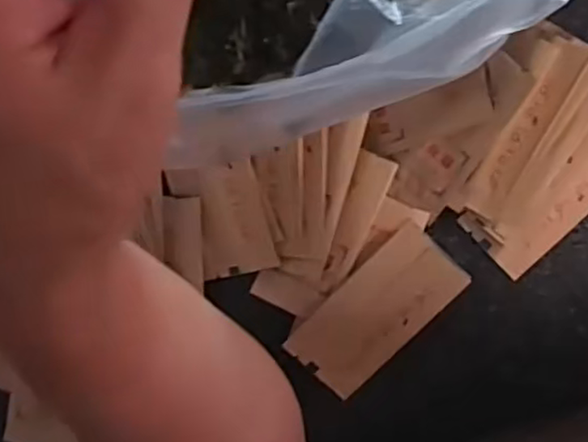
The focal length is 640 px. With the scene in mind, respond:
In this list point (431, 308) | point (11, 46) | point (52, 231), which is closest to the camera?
point (11, 46)

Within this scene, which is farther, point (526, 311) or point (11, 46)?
point (526, 311)

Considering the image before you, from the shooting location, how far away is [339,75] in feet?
0.795

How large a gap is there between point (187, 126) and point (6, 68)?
13.2cm

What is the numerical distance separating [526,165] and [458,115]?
0.169 ft

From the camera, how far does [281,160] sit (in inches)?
15.17

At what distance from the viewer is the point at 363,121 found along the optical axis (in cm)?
37.7

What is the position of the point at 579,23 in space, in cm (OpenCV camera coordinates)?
(17.4, -12.0, 36.7)

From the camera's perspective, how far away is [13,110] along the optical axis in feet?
0.522

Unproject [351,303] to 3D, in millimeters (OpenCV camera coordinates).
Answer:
(37, 50, 389)

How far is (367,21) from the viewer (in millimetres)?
252

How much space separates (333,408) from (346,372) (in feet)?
0.083

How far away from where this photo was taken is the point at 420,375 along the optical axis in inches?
15.71

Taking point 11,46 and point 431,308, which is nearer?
point 11,46

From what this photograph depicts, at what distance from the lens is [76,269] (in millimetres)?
190

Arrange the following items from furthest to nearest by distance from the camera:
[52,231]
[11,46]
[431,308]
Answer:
1. [431,308]
2. [52,231]
3. [11,46]

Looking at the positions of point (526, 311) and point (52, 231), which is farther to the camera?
point (526, 311)

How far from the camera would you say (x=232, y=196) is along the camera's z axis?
1.266 ft

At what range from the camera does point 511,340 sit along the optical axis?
15.20 inches

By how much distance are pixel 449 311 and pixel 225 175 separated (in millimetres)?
159

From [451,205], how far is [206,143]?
0.510ft

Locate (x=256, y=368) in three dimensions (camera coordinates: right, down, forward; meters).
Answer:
(-0.014, 0.068, 0.305)
